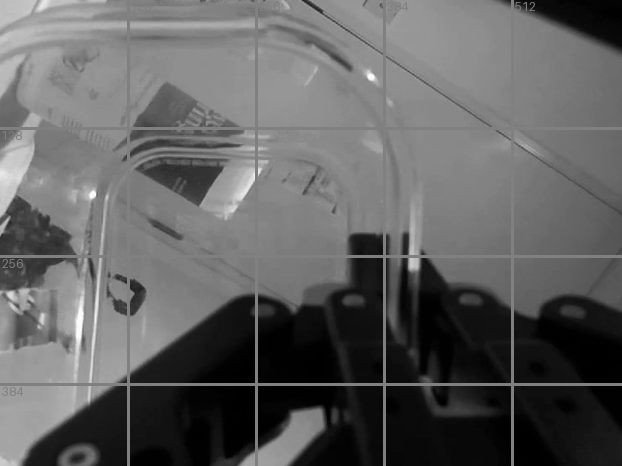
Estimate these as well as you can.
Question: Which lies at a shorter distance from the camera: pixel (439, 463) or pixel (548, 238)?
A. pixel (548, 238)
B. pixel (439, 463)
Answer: B

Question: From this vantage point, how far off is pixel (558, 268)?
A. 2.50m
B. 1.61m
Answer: A

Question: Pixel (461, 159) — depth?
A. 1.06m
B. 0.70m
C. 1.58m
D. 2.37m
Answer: D

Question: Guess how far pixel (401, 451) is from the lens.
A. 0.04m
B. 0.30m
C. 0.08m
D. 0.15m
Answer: C

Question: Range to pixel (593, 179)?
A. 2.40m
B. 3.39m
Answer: A

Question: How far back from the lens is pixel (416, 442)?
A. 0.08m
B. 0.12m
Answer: A

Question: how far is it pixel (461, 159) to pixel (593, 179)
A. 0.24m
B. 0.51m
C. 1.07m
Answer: B

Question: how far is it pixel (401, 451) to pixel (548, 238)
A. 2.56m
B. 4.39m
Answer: A

